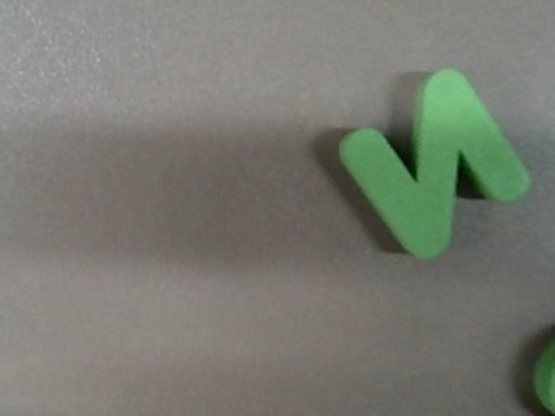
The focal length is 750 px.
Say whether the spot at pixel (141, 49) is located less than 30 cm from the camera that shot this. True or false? true
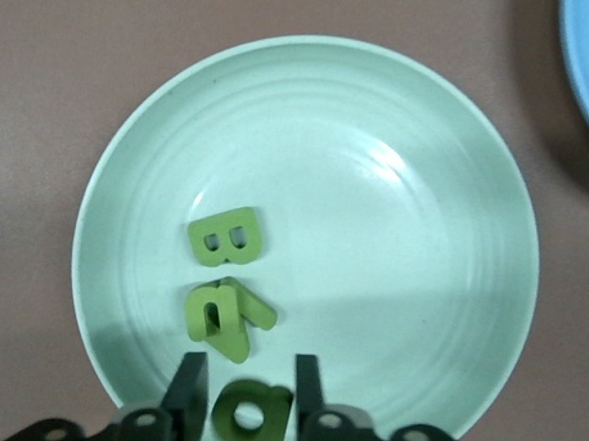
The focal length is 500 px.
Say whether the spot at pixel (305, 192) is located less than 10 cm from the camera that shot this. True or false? false
